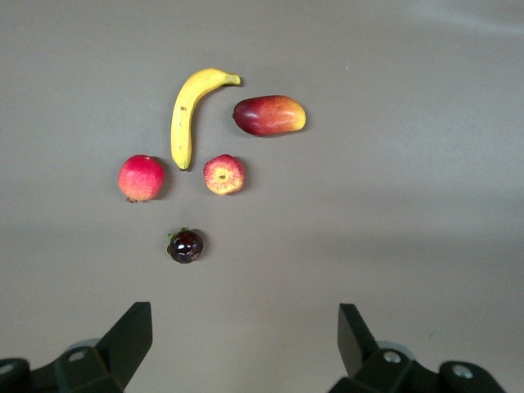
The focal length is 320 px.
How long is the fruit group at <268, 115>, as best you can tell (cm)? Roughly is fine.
12 centimetres.
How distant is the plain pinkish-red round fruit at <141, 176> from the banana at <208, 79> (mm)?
199 millimetres.
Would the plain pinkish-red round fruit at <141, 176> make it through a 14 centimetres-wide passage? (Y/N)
Y.
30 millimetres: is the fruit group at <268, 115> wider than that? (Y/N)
Y.
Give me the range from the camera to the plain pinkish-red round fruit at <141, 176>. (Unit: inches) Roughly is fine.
21 inches.
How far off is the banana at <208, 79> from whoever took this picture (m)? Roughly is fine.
0.54 metres.
